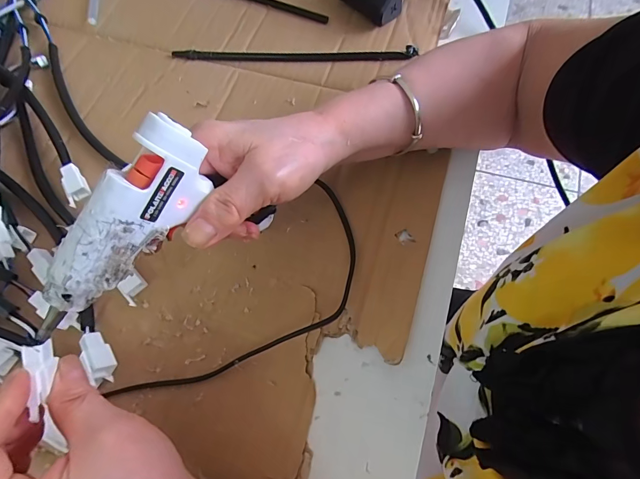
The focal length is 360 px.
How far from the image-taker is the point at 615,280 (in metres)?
0.177

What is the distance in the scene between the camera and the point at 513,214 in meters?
1.141

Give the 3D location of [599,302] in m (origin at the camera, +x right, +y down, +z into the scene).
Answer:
(0.140, 0.032, 0.181)

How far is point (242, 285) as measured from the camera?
27.4 centimetres

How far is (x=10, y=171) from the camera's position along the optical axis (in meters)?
0.322

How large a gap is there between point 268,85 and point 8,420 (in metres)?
0.314

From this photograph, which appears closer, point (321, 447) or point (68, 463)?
point (68, 463)

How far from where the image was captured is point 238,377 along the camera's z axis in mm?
247

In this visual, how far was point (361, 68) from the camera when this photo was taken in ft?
1.165

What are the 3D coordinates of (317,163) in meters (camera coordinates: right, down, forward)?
(-0.001, -0.045, 0.217)

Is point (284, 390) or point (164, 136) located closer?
point (164, 136)

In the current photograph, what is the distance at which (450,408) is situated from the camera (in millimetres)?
259

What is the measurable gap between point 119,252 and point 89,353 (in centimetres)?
11.3

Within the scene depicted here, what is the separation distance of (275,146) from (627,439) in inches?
8.06

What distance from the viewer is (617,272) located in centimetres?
17.9

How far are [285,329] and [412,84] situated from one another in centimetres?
19.5

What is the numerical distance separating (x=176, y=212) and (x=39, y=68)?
0.322 metres

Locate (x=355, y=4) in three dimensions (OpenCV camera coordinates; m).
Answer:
(0.037, -0.246, 0.378)

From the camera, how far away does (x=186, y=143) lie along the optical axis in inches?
6.84

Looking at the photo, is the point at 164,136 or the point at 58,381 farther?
the point at 58,381

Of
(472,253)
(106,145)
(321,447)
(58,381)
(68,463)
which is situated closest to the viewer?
(68,463)

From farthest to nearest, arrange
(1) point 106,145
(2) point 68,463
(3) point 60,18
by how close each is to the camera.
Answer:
(3) point 60,18
(1) point 106,145
(2) point 68,463

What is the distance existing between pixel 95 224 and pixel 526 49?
0.965ft
